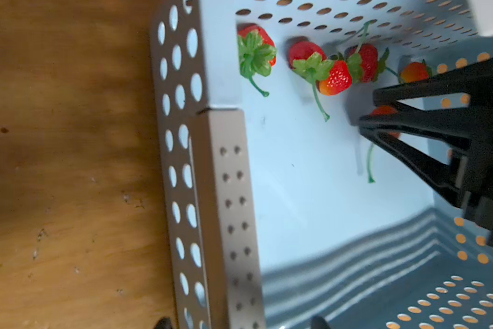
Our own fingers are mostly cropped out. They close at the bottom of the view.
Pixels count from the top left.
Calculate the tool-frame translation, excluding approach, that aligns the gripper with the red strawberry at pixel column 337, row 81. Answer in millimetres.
right by 72 millimetres and up by 33 millimetres
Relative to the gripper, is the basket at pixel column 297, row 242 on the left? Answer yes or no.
no
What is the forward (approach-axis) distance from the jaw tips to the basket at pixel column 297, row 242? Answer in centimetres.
9.6 centimetres
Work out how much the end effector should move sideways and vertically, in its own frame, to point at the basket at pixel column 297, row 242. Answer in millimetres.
right by 45 millimetres and down by 56 millimetres
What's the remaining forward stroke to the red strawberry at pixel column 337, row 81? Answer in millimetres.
142 millimetres
